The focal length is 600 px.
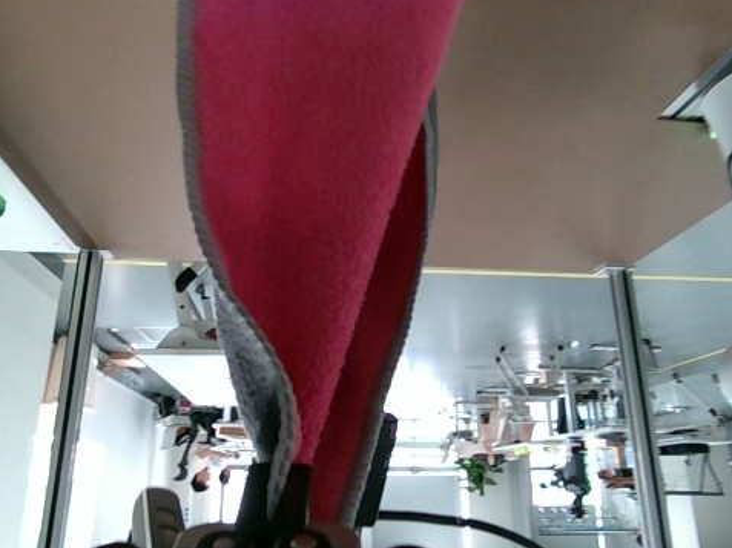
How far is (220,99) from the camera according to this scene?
0.17 m

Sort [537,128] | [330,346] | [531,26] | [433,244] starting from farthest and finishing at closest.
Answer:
[433,244] > [537,128] > [531,26] > [330,346]

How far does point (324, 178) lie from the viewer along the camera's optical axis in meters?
0.16

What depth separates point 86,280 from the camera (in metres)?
1.19

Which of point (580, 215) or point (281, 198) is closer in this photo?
point (281, 198)

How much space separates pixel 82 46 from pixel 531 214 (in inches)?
30.49

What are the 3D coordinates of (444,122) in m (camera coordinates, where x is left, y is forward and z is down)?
(-0.105, 0.816, -0.205)

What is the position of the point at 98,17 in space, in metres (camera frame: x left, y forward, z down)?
(0.284, 0.612, -0.273)

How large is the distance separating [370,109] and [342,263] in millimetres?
44

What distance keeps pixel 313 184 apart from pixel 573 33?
59.9cm

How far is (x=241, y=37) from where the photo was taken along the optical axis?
0.17 m

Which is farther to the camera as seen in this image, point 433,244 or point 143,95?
point 433,244

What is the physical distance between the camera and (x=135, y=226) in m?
1.12

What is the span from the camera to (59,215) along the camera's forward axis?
1067 mm

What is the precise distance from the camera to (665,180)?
0.98 m

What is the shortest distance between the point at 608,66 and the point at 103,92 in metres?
0.62

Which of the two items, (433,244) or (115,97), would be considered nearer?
(115,97)

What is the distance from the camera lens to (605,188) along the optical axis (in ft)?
3.31

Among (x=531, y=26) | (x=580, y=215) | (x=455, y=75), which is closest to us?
(x=531, y=26)

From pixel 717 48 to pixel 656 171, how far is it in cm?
28.5

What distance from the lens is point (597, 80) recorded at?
740 mm

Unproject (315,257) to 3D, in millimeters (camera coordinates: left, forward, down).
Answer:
(14, 162, -5)
